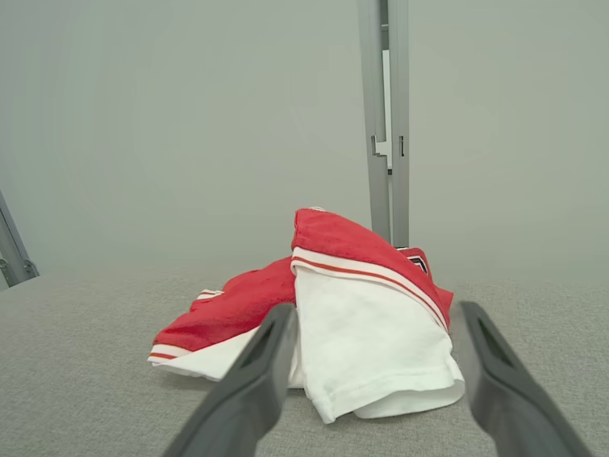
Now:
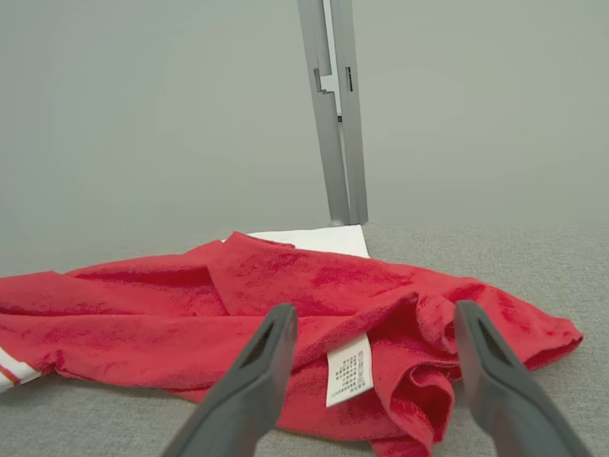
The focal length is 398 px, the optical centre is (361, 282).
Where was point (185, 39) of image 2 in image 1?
[261, 105]
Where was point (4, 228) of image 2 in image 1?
[78, 254]
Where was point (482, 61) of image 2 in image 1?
[520, 135]
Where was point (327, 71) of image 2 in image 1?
[382, 137]
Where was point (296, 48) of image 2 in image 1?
[356, 117]
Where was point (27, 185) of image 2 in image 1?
[106, 218]
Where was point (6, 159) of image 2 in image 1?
[92, 195]
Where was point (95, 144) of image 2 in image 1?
[172, 187]
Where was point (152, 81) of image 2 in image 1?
[228, 138]
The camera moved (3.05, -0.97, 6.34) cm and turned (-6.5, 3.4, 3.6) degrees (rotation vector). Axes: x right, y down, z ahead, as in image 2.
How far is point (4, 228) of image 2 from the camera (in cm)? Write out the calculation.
Same point in image 1: (78, 254)
Lens distortion: too large to triangulate
Estimated depth ≈ 89.7 cm
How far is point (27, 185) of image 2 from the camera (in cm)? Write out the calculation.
Same point in image 1: (106, 218)
Lens distortion: too large to triangulate
Estimated depth ≈ 82.5 cm
